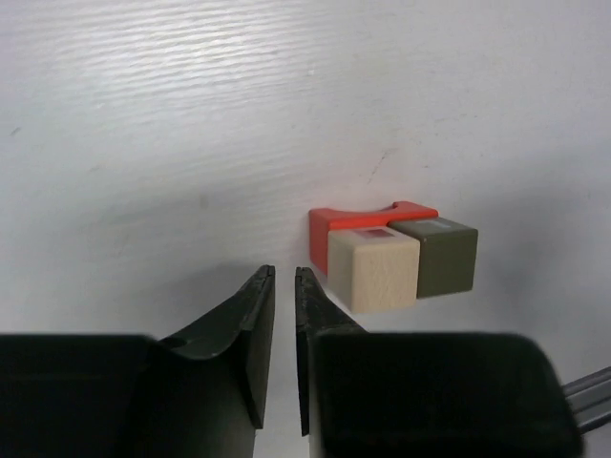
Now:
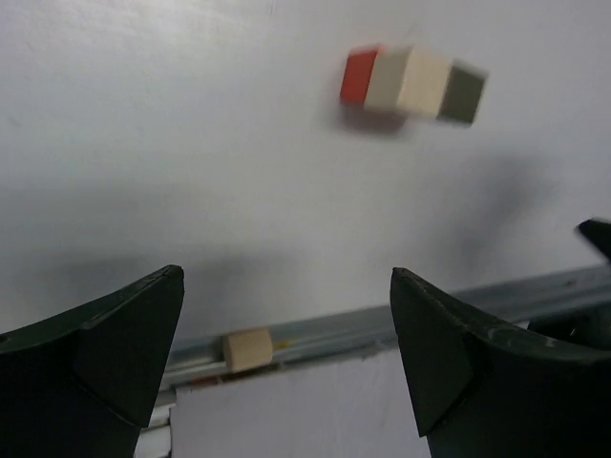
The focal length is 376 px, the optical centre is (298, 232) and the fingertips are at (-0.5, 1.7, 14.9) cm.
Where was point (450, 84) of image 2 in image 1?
[424, 263]
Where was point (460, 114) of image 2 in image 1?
[451, 287]
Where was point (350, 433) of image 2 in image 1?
out of view
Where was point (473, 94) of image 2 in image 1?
[463, 259]
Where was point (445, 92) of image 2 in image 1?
[418, 276]
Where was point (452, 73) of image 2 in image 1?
[423, 252]
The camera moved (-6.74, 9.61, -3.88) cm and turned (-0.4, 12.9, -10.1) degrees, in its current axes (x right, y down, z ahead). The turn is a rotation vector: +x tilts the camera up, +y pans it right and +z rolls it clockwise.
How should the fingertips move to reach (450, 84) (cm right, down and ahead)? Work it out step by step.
In image 1: (424, 263)
Lens distortion: small
Corrected for the turn = (424, 263) rotated by (0.4, -12.9, 10.1) degrees = (329, 272)
Parallax in y = 272 - 84 = 188 px
Pixels from centre = 272 - 232 = 40 px
Depth = (focal length · move down - pixels from centre · move ahead) / parallax = (376 · 9.61 - 40 · (-3.88)) / 188 = (3613.36 - (-155.2)) / 188 = 3768.56 / 188 = 20.0 cm
Right of the camera ≈ 8.2 cm
Down from the camera ≈ -8.0 cm
Offset = (right, down, depth) - fingertips = (8.2, -8.0, 20.0) - (-0.5, 1.7, 14.9) = (8.7, -9.7, 5.1) cm
Between the fingers? no
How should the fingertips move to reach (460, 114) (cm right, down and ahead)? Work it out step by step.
In image 1: (451, 287)
Lens distortion: small
Corrected for the turn = (451, 287) rotated by (0.4, -12.9, 10.1) degrees = (349, 298)
Parallax in y = 298 - 114 = 184 px
Pixels from centre = 298 - 232 = 66 px
Depth = (focal length · move down - pixels from centre · move ahead) / parallax = (376 · 9.61 - 66 · (-3.88)) / 184 = (3613.36 - (-256.08)) / 184 = 3869.44 / 184 = 21.0 cm
Right of the camera ≈ 9.2 cm
Down from the camera ≈ -6.7 cm
Offset = (right, down, depth) - fingertips = (9.2, -6.7, 21.0) - (-0.5, 1.7, 14.9) = (9.7, -8.4, 6.1) cm
Between the fingers? no
